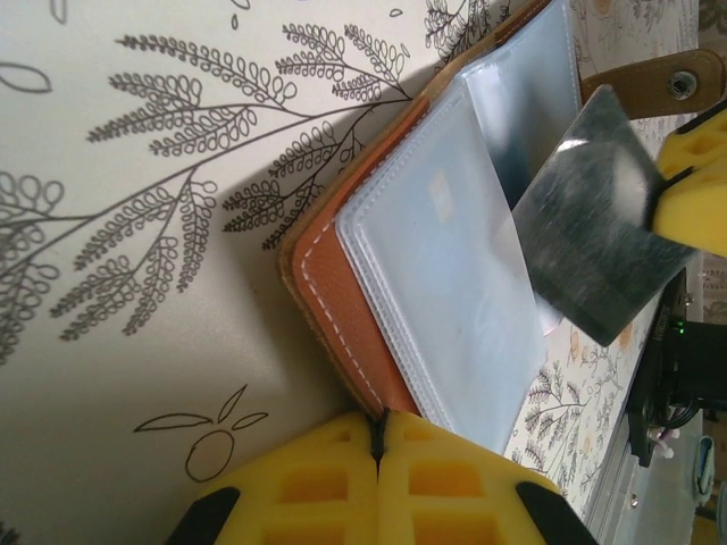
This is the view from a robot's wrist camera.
depth of the thin grey plastic card near (598, 234) = 0.142 m.
estimated depth of the spot at pixel (517, 372) = 0.134 m.
the spot at pixel (297, 224) ↔ the thin grey plastic card near (598, 234) distance = 0.106 m.
the spot at pixel (297, 224) depth beyond the spot at pixel (106, 462) = 0.022 m.
the spot at pixel (381, 43) distance from lens = 0.096 m.
